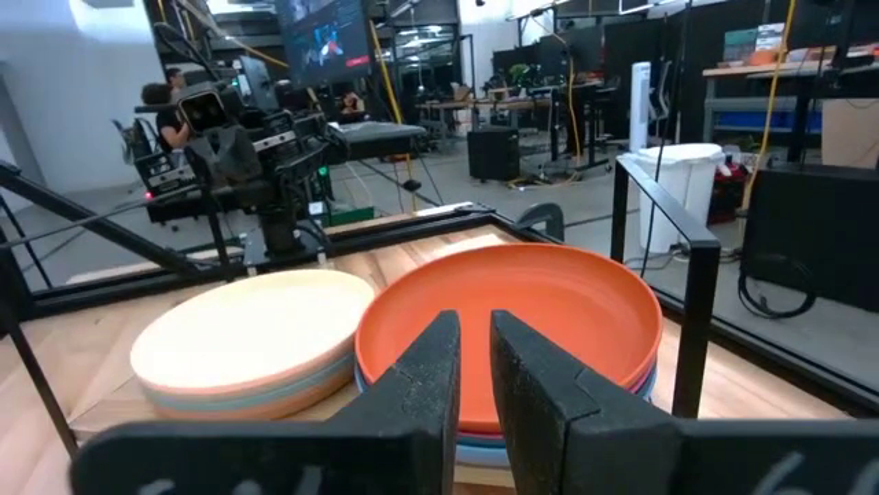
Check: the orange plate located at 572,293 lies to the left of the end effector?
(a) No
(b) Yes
a
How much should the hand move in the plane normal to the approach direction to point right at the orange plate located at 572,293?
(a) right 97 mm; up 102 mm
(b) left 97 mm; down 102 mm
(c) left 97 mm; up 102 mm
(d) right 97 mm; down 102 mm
d
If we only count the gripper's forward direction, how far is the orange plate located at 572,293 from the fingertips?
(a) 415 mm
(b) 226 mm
b
